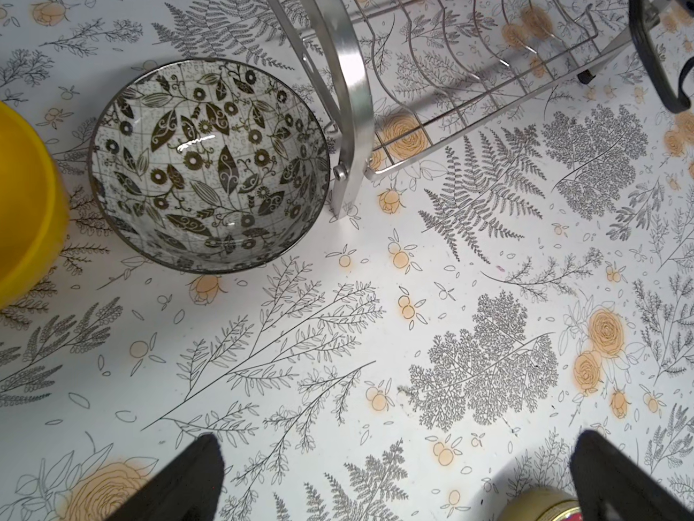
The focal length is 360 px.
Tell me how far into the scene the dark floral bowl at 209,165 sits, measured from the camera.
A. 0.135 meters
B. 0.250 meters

B

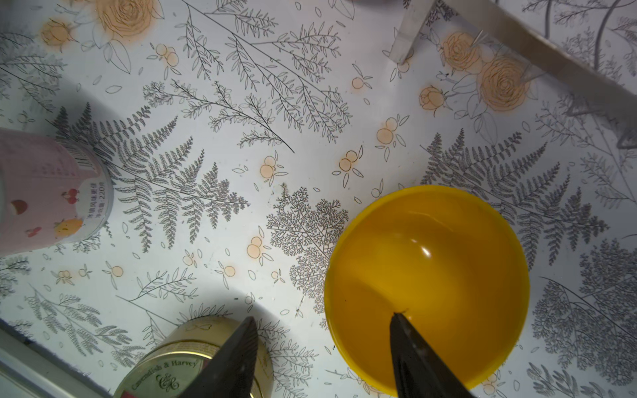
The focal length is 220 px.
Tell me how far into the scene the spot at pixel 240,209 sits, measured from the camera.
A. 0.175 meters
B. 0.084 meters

A

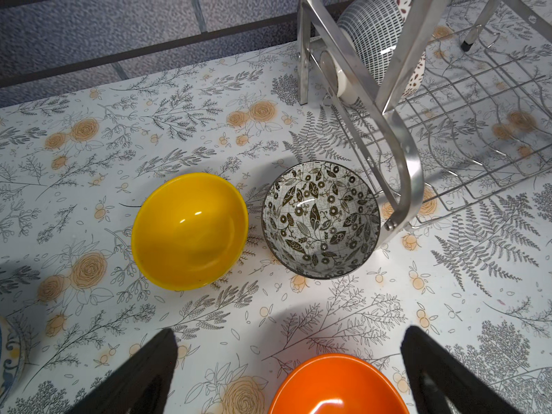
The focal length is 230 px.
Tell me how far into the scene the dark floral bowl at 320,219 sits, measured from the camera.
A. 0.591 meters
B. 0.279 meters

B

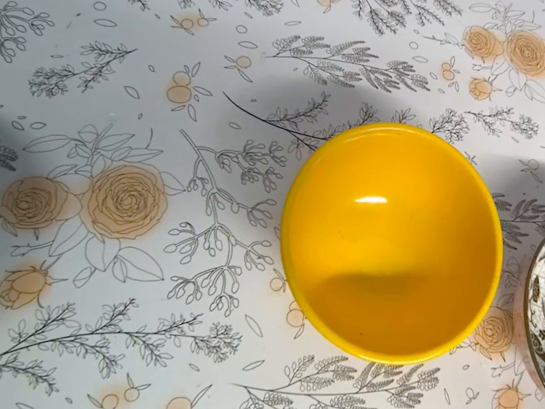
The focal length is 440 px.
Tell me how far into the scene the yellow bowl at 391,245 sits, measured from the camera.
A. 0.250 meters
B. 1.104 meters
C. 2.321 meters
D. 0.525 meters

A

